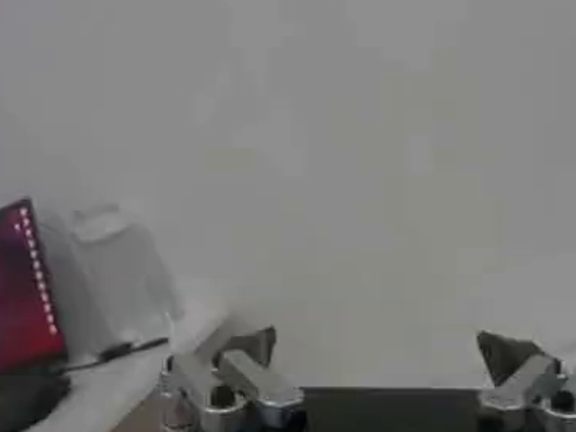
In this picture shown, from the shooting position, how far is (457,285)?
692mm

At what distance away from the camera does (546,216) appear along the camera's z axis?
63.6 centimetres

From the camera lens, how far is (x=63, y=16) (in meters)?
0.785

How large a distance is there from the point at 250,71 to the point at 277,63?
4.0cm

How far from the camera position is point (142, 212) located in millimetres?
815

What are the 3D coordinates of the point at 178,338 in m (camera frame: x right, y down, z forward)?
(-0.144, 0.165, 0.722)

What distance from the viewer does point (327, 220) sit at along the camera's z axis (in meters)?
0.730

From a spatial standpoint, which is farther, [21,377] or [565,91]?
[21,377]

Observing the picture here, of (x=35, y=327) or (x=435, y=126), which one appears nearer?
(x=435, y=126)

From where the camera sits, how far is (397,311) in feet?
2.386

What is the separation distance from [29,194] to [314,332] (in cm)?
50.0

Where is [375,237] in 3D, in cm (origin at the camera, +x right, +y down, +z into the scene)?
(12.4, 3.1, 71.3)

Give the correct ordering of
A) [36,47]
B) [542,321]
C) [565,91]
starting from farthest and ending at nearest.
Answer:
[36,47], [542,321], [565,91]

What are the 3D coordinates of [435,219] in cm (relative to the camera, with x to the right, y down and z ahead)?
(20.1, 0.4, 68.2)

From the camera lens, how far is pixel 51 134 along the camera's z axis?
0.834m

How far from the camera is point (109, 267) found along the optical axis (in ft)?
2.623

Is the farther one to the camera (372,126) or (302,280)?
(302,280)

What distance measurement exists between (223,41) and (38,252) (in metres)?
0.435

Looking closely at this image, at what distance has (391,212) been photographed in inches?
27.51

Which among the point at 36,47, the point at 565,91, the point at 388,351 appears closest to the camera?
the point at 565,91

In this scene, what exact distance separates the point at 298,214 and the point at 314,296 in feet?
0.404

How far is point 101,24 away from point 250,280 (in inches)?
16.70

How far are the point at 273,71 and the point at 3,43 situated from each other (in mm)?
424
